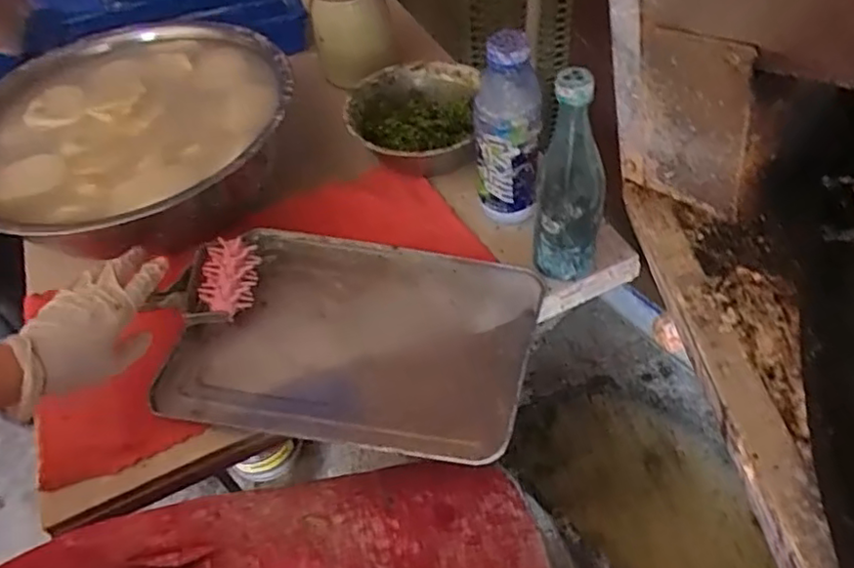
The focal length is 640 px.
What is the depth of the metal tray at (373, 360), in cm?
62.1
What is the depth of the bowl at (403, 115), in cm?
79.6
